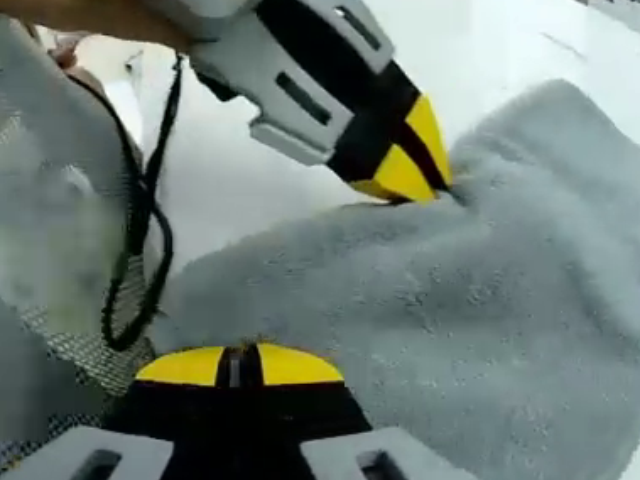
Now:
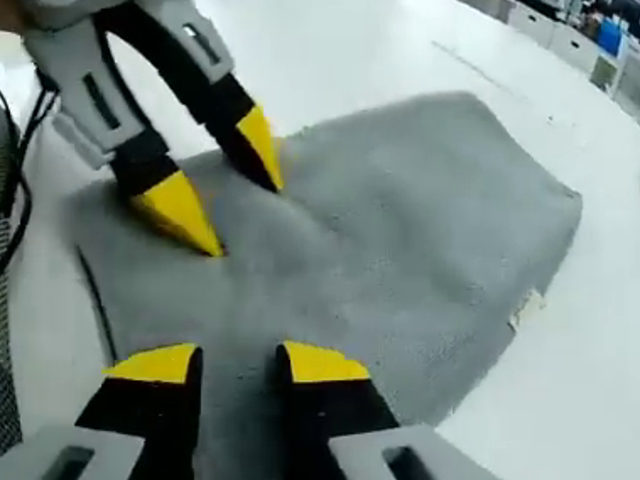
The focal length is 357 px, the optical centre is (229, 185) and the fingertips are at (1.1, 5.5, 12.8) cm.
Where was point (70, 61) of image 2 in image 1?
[250, 63]
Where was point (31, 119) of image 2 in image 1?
[154, 143]
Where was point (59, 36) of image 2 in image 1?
[224, 39]
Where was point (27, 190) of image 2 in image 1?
[165, 226]
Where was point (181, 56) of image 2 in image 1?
[338, 44]
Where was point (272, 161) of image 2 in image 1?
[441, 156]
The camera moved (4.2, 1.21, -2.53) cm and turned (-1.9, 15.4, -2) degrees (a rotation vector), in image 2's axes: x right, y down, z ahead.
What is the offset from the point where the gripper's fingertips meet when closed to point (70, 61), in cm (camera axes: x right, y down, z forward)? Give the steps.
Same point in image 1: (250, 63)
Lens distortion: too large to triangulate
Depth ≈ 13.7 cm
Right of the camera ≈ -6.9 cm
Down from the camera ≈ -5.4 cm
Offset = (right, down, depth) - fingertips = (-6.9, -5.4, 13.7) - (1.1, 5.5, 12.8) = (-8.0, -10.9, 0.9) cm
Is that point where the fingertips would close? no
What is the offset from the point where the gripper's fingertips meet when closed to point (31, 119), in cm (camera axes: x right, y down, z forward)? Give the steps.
Same point in image 1: (154, 143)
Lens distortion: too large to triangulate
Depth ≈ 25.6 cm
Right of the camera ≈ -16.2 cm
Down from the camera ≈ -5.5 cm
Offset = (right, down, depth) - fingertips = (-16.2, -5.5, 25.6) - (1.1, 5.5, 12.8) = (-17.3, -11.0, 12.8) cm
Is that point where the fingertips would close? no
